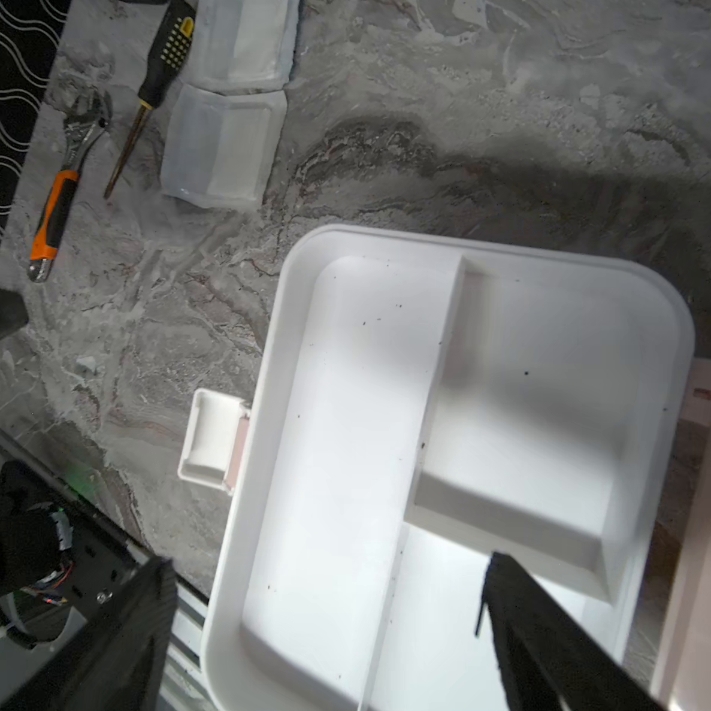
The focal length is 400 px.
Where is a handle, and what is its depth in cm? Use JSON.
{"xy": [50, 230], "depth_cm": 44.4}
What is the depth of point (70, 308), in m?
0.438
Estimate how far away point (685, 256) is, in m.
0.243
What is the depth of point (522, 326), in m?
0.173
